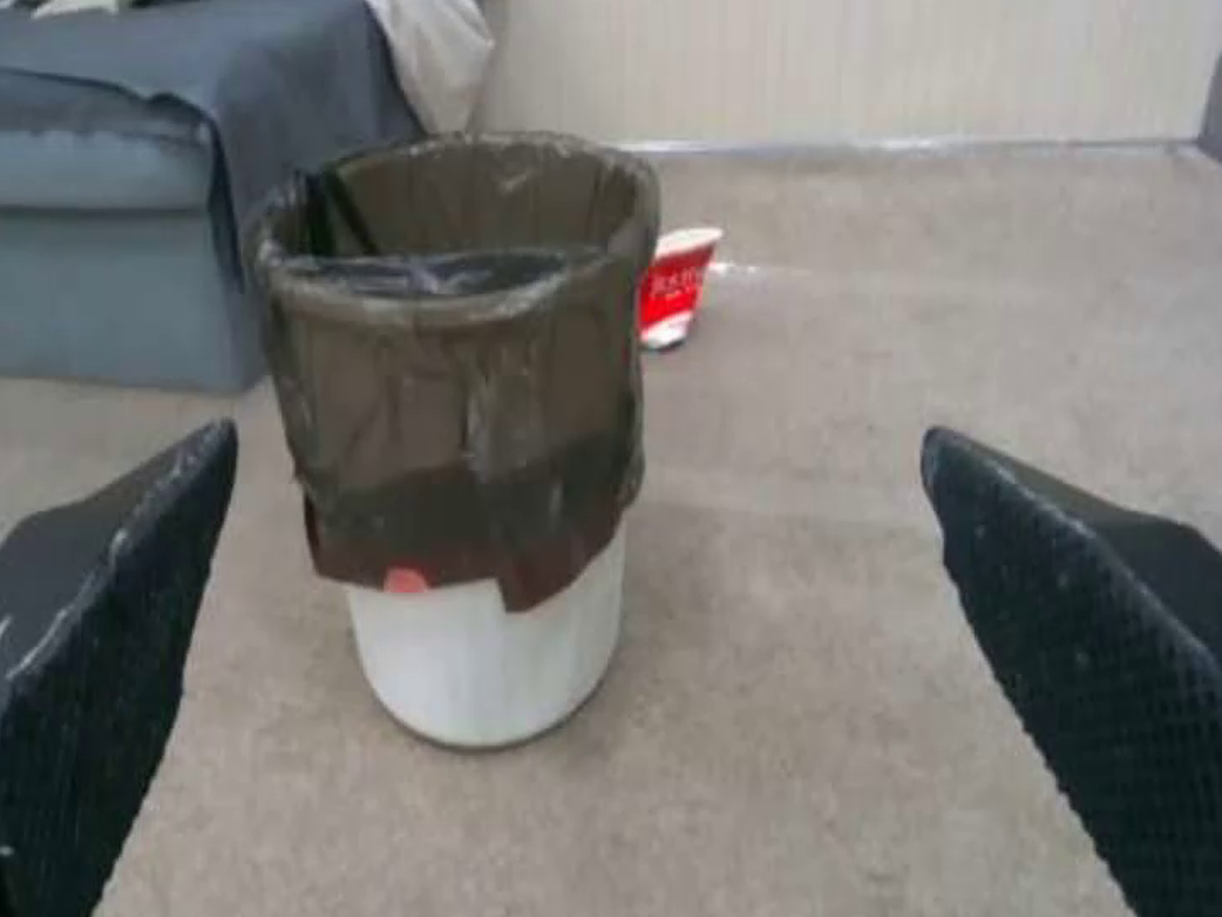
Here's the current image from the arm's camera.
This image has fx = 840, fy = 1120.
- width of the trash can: 21.1 cm
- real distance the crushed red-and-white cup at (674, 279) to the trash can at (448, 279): 56.8 cm
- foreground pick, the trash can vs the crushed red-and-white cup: the trash can
